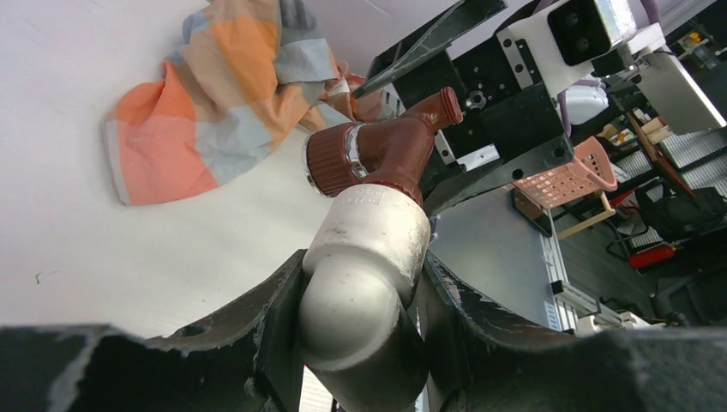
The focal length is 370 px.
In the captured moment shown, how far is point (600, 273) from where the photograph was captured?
313.6cm

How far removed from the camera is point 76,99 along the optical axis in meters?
0.408

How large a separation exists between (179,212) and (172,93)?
14.6 centimetres

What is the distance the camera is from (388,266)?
10.5 centimetres

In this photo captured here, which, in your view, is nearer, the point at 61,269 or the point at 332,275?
the point at 332,275

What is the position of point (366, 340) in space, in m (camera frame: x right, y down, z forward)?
(-0.001, 0.035, 0.097)

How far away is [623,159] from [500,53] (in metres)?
4.167

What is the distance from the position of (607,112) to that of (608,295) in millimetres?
3041

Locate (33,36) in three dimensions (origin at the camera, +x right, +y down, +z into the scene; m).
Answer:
(-0.379, -0.192, 0.415)

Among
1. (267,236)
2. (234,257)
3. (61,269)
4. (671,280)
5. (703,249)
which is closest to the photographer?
(61,269)

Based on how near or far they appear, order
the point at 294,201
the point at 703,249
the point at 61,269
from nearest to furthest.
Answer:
the point at 61,269 < the point at 294,201 < the point at 703,249

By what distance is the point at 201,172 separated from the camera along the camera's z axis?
1.468ft

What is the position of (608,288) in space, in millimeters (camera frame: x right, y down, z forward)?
(1996, 683, 3072)

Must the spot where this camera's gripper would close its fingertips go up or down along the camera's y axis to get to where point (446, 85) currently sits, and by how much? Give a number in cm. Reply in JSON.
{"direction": "up", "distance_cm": 11.2}

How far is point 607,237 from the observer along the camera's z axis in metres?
3.700

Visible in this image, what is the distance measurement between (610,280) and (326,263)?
12.482 feet

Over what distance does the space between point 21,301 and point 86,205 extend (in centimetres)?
10.0

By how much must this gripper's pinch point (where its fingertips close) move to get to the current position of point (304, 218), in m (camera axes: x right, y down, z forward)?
(-0.088, -0.003, 0.368)

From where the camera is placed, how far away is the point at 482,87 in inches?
11.19

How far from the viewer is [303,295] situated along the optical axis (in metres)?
0.106

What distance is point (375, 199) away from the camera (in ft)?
0.388

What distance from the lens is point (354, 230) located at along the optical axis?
109mm

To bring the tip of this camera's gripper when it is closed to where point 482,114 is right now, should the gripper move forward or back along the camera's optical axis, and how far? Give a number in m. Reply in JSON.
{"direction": "forward", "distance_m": 0.131}

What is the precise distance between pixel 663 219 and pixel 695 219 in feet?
0.730

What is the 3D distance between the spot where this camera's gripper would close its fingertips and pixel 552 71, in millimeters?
208

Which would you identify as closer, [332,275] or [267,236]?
[332,275]

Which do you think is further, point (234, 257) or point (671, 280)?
point (671, 280)
